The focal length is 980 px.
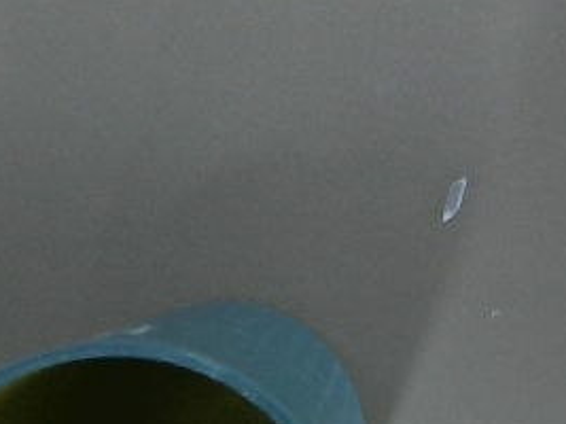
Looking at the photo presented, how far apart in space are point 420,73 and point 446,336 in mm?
73

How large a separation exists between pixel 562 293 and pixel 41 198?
14.6 centimetres

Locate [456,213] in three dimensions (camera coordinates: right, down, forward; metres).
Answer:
(0.048, 0.001, 0.270)

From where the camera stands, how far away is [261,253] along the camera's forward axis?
0.906 feet

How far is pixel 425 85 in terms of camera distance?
0.270 meters

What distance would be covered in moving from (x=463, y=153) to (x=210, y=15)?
8.0 cm

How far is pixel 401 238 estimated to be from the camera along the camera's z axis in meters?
0.272

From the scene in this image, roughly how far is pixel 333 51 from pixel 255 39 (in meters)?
0.022

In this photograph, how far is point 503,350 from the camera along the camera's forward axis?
0.884 ft

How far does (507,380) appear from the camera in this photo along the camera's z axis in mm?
270

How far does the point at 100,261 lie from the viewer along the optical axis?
281mm

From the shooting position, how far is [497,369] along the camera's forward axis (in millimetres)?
270

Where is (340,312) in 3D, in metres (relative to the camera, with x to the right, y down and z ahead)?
(0.016, 0.028, 0.274)

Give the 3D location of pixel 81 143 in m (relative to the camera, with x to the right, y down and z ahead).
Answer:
(-0.055, -0.019, 0.281)

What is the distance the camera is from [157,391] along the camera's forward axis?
279mm

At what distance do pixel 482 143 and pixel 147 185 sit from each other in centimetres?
9.3

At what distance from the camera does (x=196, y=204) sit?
27.8cm

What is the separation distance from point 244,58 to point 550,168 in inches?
3.57
